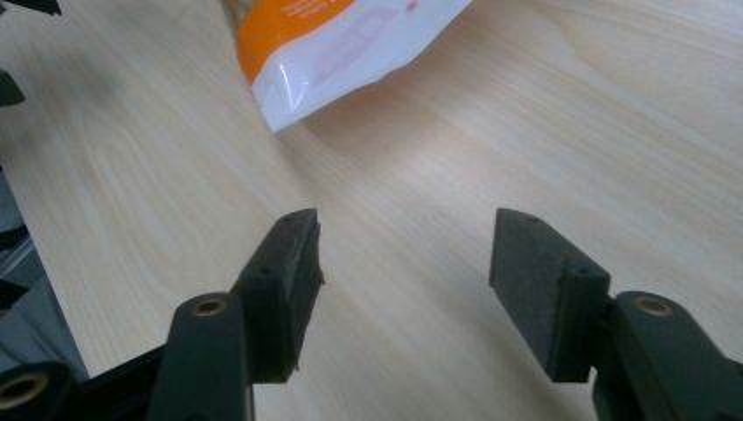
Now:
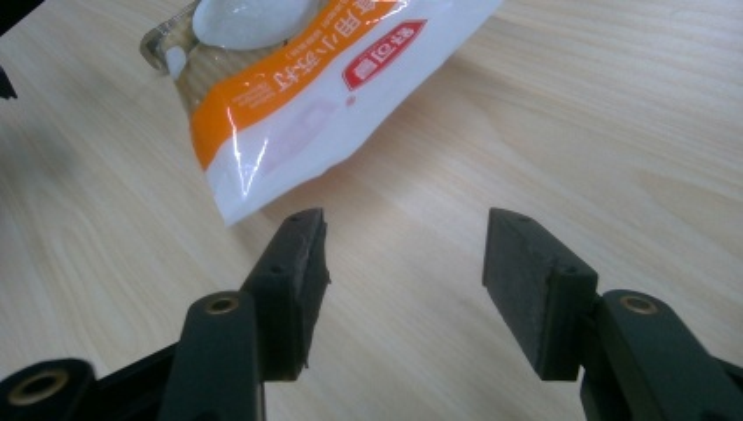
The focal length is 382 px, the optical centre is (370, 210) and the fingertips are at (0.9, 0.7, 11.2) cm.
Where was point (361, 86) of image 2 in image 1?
out of view
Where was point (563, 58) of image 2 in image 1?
out of view
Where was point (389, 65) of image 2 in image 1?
out of view
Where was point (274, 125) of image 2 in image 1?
[326, 35]
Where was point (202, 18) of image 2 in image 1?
out of view
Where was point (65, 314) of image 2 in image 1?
[114, 227]
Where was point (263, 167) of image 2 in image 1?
[313, 78]
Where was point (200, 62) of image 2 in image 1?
out of view
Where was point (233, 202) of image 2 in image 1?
[281, 113]
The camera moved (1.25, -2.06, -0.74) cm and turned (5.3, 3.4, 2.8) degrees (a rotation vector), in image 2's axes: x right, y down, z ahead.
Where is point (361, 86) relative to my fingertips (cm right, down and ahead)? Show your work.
Match in image 1: out of view, so can't triangulate
Depth by eye ≈ 17.6 cm
Right of the camera = (x - centre x) × depth / focal length = (361 - 370) × 17.6 / 382 = -0.4 cm
Down from the camera = (y - centre y) × depth / focal length = (86 - 210) × 17.6 / 382 = -5.7 cm
Offset = (right, down, depth) - fingertips = (-0.4, -5.7, 17.6) - (0.9, 0.7, 11.2) = (-1.3, -6.4, 6.4) cm
Between the fingers? no
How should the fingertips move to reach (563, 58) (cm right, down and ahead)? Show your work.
Match in image 1: out of view, so can't triangulate
Depth by eye ≈ 18.2 cm
Right of the camera = (x - centre x) × depth / focal length = (563 - 370) × 18.2 / 382 = 9.2 cm
Down from the camera = (y - centre y) × depth / focal length = (58 - 210) × 18.2 / 382 = -7.2 cm
Offset = (right, down, depth) - fingertips = (9.2, -7.2, 18.2) - (0.9, 0.7, 11.2) = (8.3, -7.9, 7.0) cm
Between the fingers? no
